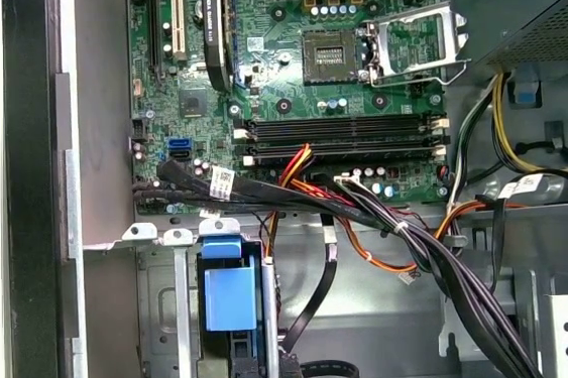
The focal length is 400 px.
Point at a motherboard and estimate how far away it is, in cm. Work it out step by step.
Position in the image: (255, 66)
Opposite edges: (131, 88), (442, 88)
Apparent span = 442 - 131 = 311 px
True span ~ 24.2 cm
Depth = focal length * true span / apparent span = 400 * 24.2 / 311 = 31.1 cm
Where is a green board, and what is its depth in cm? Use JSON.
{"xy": [266, 40], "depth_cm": 31.5}
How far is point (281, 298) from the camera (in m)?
0.323
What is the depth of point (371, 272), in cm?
32.4
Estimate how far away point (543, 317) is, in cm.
17.0
